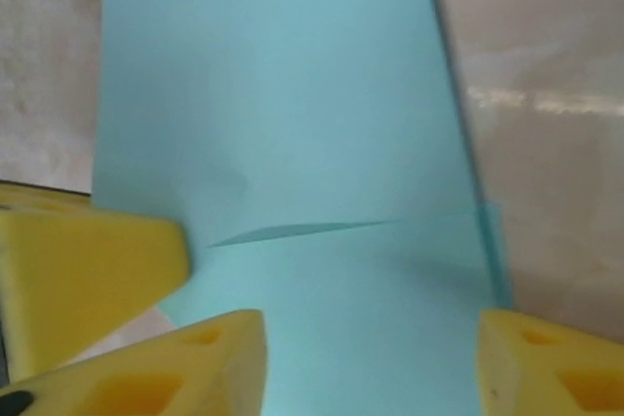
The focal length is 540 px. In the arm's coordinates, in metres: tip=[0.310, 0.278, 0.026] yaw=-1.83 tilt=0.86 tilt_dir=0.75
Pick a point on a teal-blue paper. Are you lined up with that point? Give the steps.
Teal-blue paper: at (278, 97)
Where the gripper would land, going straight down: (436, 309)
Gap right in the image ≈ -0.045 m
Gap up in the image ≈ 0.043 m
Image right, in the arm's axes = (cos(yaw), sin(yaw)) = (cos(-1.83), sin(-1.83)) = (-0.256, -0.967)
Image up, in the arm's axes = (-sin(yaw), cos(yaw)) = (0.967, -0.256)
Move = gap right × image right + gap up × image up = -0.045 × (-0.256, -0.967) + 0.043 × (0.967, -0.256) = (0.053, 0.033) m
Goal = tip + move = (0.310, 0.278) + (0.053, 0.033) = (0.363, 0.311) m
Length of the move = √(0.053² + 0.033²) = 0.062 m
Lined up (within 0.02 m)? 0.062 ≥ 0.02, so no
